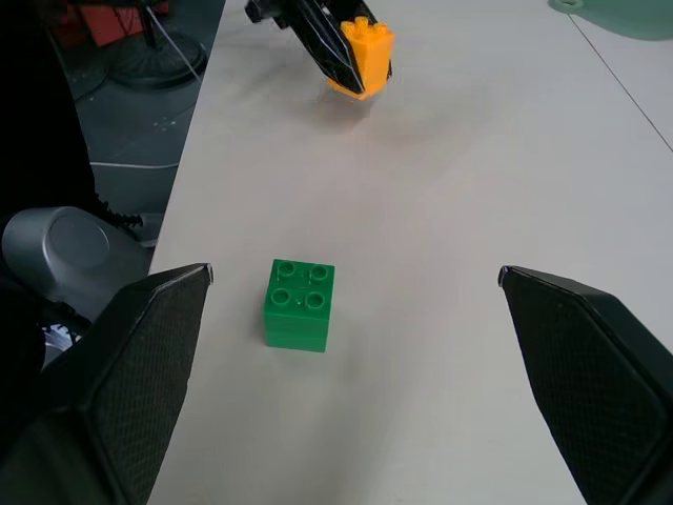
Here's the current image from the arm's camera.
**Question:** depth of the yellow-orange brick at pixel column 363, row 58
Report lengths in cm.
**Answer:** 27.9 cm

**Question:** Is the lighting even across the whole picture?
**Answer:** No, the tabletop is fairly bright while the area on the left is very dark.

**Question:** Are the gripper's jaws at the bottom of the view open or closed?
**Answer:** They are open, with a wide gap between them.

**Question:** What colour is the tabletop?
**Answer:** The tabletop is white or pale grey.

